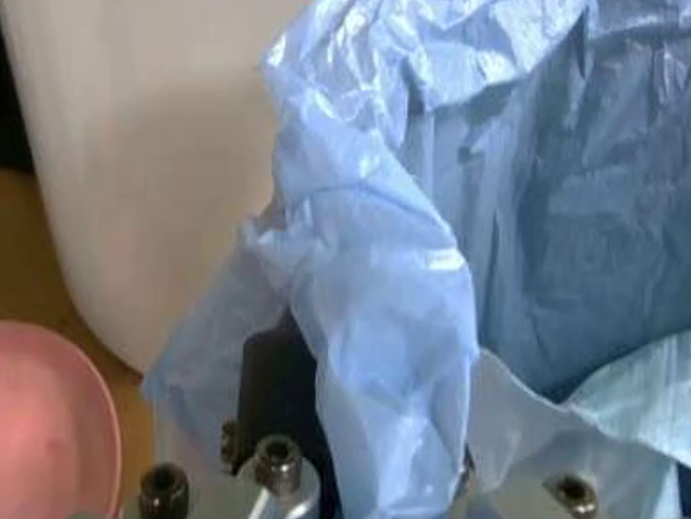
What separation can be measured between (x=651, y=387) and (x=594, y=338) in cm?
2.2

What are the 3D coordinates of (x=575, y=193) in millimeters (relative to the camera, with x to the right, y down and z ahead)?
(72, -15, 191)

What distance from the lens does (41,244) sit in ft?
1.68

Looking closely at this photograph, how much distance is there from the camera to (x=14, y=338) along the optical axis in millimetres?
437

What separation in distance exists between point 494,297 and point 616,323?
47 millimetres

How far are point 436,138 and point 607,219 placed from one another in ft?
0.26

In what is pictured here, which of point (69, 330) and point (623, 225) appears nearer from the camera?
point (623, 225)

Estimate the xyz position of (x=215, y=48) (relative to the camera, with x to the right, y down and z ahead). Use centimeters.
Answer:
(-6.7, -8.0, 29.0)

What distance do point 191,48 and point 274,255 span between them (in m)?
0.21

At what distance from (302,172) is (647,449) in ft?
0.50

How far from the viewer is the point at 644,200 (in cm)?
19.4

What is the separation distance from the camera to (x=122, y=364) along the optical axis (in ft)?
1.54

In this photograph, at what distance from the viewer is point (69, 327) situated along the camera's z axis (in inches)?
18.60

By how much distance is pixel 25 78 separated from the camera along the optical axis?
0.35 metres

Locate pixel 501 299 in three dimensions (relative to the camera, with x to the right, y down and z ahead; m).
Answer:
(0.055, 0.011, 0.209)

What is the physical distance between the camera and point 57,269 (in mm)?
501

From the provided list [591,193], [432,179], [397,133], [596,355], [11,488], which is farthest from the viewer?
[11,488]

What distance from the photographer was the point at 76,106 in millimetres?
333

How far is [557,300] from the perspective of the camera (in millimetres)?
212

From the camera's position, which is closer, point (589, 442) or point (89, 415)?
point (589, 442)

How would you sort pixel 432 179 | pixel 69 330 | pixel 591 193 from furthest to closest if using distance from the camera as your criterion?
pixel 69 330 > pixel 591 193 > pixel 432 179

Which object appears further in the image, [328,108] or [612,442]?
[612,442]

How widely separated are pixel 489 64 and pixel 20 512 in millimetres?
401
